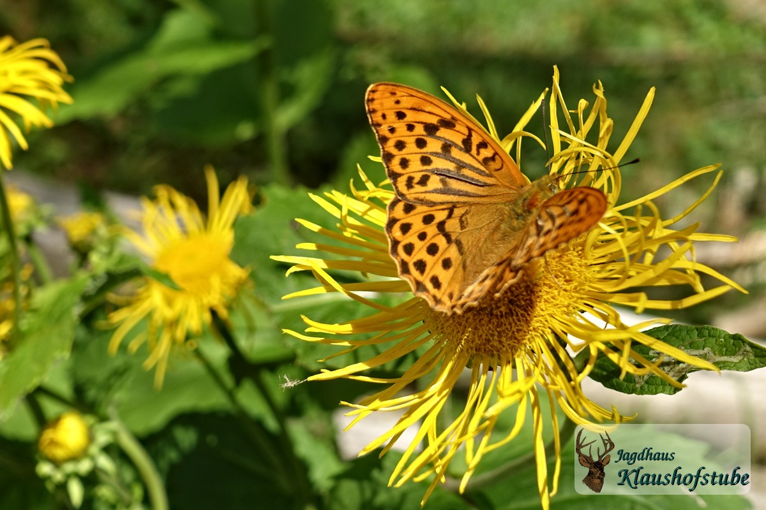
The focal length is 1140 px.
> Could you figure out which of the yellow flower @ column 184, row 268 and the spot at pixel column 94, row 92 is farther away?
The spot at pixel column 94, row 92 is further.
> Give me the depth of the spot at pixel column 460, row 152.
It's 249mm away.
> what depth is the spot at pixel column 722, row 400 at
Roughly 391mm.
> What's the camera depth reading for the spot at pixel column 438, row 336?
Somewhere near 254mm.
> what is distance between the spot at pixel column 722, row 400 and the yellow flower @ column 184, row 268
My estimate is 189mm.
